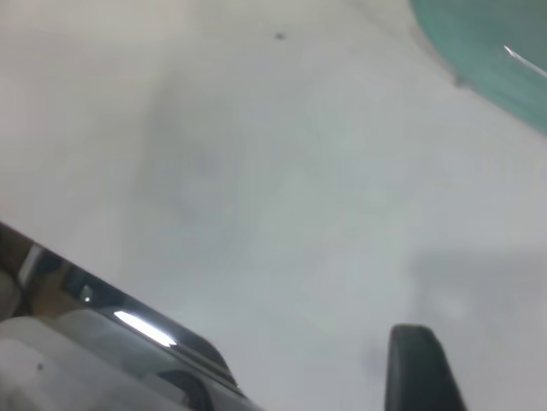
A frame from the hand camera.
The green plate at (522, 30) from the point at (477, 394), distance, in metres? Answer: About 0.265 m apart.
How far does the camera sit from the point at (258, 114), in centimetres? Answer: 51.6 cm.
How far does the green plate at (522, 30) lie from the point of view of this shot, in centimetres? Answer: 47.1 cm or so.
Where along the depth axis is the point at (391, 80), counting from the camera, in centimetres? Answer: Approximately 49.9 cm.
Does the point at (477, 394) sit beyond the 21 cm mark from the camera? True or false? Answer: true
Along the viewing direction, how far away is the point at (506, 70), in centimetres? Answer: It's roughly 47.9 cm from the lens.
